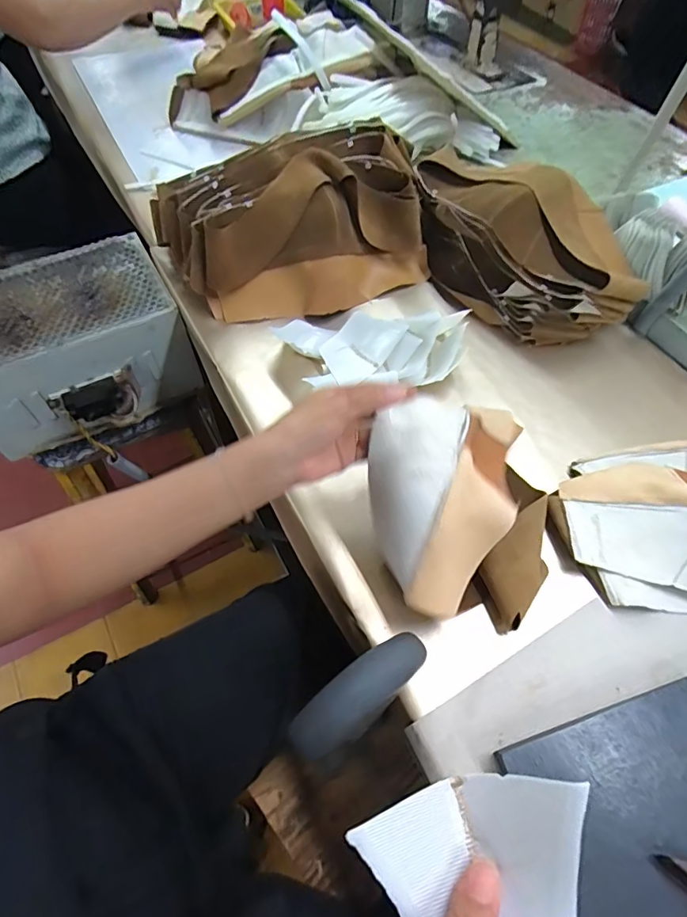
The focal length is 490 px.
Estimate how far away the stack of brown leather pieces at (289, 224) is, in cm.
64.3
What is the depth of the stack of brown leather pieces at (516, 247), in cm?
63.5
